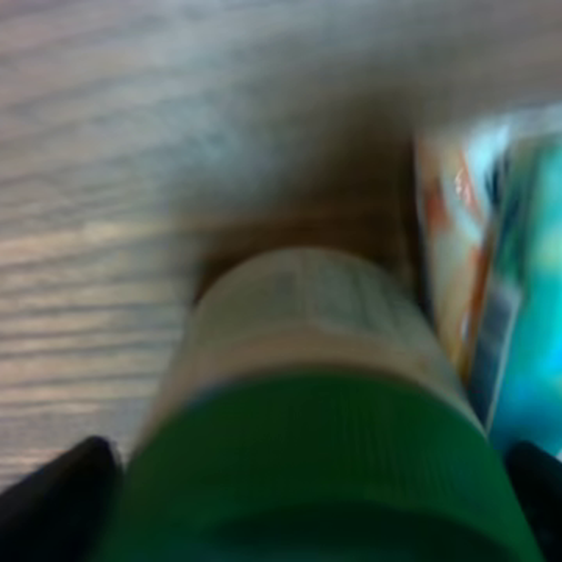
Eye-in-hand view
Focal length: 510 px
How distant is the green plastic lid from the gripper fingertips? Approx. 38 mm
